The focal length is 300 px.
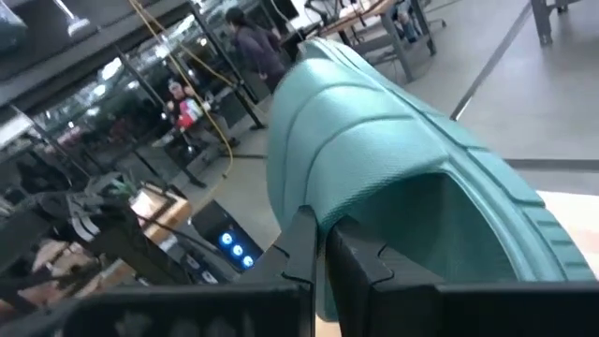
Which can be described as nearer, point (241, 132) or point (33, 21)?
point (33, 21)

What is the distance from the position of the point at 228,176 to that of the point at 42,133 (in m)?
2.462

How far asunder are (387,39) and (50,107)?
14.111ft

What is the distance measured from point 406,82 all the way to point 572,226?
3135 millimetres

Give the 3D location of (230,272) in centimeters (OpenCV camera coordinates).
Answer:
(-38.4, 60.9, 173.1)

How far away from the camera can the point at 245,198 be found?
332.5cm

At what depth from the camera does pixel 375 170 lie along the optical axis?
0.091 meters

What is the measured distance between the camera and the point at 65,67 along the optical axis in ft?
13.131

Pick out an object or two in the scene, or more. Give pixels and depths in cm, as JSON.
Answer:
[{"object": "teal slide", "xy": [393, 168], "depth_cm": 9.0}]

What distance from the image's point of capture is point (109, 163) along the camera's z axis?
4.287 metres

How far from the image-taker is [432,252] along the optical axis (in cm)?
12.1

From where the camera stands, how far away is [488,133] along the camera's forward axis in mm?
2049

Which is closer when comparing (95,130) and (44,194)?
(44,194)

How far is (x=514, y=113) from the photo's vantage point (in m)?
2.066

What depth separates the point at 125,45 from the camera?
4.351 meters

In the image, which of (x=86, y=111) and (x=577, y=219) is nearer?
(x=577, y=219)

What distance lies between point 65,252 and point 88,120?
3203 millimetres

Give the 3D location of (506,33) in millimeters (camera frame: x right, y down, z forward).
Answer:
(2045, -1298, 2958)
